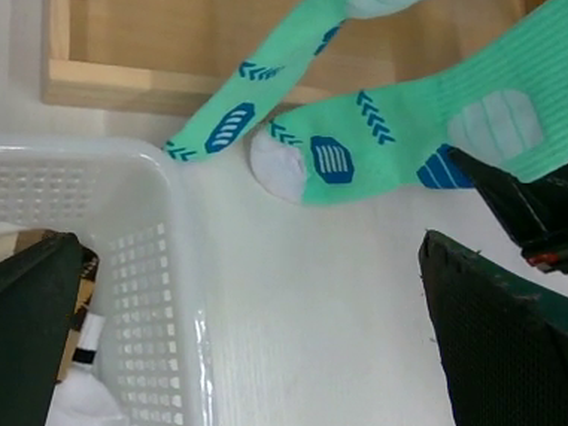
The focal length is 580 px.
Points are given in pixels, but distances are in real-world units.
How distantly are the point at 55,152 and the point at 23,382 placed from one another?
0.783 feet

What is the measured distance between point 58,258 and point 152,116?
35.3 cm

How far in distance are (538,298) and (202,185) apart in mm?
392

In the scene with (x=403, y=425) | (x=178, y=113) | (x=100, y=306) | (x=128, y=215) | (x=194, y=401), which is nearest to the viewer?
(x=194, y=401)

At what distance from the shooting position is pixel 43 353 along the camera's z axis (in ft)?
0.41

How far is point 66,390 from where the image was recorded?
0.38 meters

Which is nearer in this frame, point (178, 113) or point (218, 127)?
point (218, 127)

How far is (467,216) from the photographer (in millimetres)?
602

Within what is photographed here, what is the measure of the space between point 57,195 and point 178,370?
13.7 cm

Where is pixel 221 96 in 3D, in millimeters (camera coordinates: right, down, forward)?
(-43, -81, 396)

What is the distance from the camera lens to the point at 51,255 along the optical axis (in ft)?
0.42

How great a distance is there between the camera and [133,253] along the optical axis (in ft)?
1.27

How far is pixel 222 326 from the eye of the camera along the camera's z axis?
46.3cm

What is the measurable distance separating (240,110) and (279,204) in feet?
0.37

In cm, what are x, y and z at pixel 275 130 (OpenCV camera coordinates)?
(-0.8, -6.9, 48.3)

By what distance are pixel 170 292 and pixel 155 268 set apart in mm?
21

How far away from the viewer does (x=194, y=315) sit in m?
0.35

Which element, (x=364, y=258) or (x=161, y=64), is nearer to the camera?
(x=161, y=64)

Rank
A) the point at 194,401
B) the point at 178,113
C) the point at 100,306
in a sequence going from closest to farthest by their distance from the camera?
the point at 194,401, the point at 100,306, the point at 178,113

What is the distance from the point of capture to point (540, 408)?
92mm

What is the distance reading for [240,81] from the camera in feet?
1.27

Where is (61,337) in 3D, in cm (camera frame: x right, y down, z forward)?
(-5.2, 2.9, 13.5)

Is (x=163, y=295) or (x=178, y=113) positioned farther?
(x=178, y=113)
